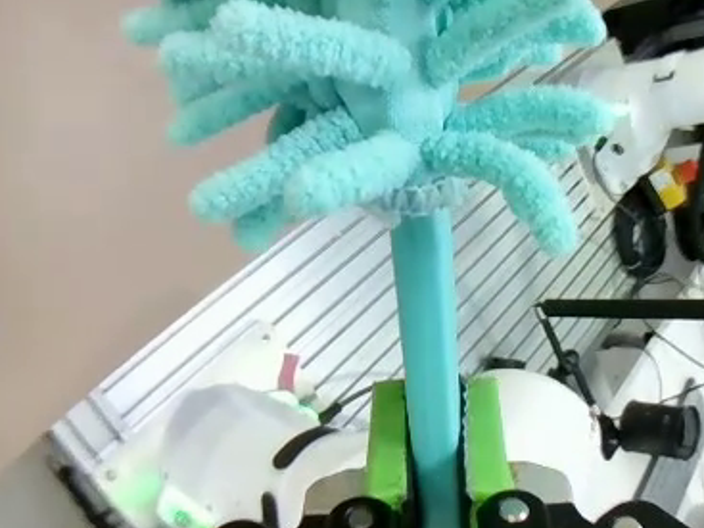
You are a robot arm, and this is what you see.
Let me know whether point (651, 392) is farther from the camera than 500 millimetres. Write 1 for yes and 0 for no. 1
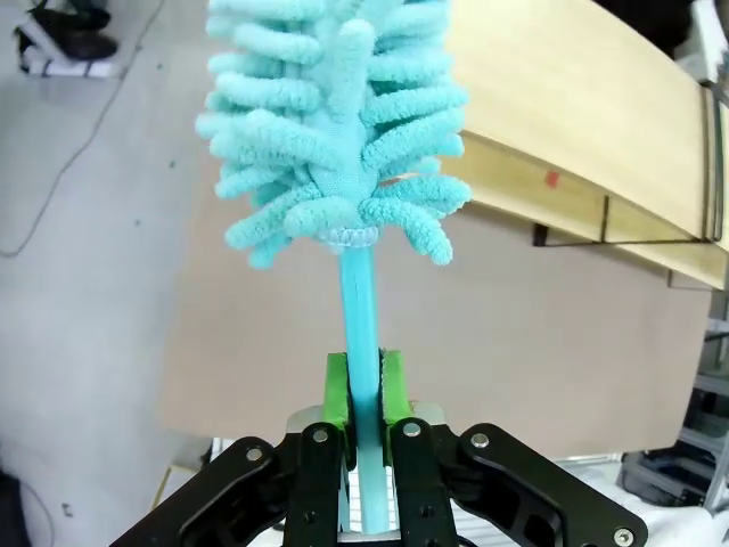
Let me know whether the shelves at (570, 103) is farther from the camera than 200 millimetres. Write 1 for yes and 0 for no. 1
